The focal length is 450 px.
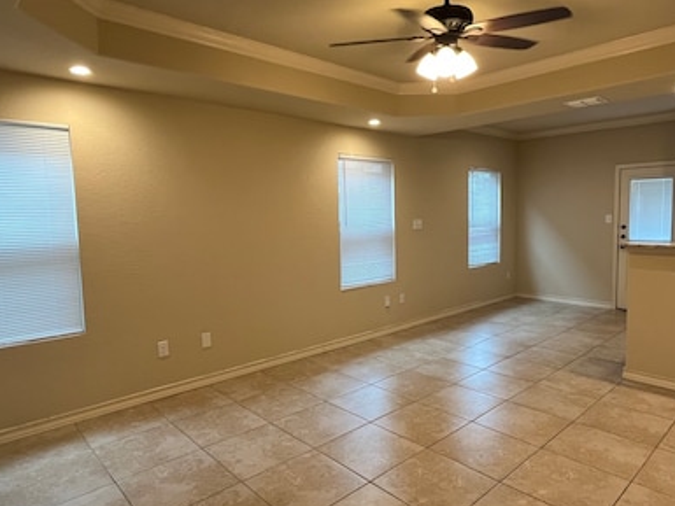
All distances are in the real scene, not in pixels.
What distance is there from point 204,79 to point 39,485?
2.63m

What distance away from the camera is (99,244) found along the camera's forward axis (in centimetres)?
334

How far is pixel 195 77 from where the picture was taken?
314 cm

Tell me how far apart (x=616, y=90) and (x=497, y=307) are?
3.54 m

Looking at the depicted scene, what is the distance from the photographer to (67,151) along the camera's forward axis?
3.18 meters

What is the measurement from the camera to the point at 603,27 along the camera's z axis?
3.01 meters

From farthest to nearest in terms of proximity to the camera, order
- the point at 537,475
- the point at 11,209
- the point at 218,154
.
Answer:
the point at 218,154, the point at 11,209, the point at 537,475

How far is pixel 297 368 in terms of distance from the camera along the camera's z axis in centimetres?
419

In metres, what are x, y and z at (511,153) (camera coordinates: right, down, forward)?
(2.70, -1.55, 6.81)

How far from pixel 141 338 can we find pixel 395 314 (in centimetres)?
285

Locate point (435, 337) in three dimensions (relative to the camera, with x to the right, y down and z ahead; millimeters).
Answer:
(1124, 944, 5042)

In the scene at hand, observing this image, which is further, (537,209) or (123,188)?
(537,209)

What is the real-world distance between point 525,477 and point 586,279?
477 cm

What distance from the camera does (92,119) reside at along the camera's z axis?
3267 millimetres

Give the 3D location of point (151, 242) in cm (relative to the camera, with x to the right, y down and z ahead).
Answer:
(-141, -8, 356)

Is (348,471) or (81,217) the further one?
(81,217)

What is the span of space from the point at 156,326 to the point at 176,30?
2.15 m

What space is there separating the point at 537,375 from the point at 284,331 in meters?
2.30

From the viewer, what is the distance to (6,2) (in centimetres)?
204

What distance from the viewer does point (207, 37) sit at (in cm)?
311

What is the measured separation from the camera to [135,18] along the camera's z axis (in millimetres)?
2809

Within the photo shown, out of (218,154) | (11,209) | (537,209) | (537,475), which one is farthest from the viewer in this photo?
(537,209)

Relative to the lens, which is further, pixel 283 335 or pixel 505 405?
pixel 283 335
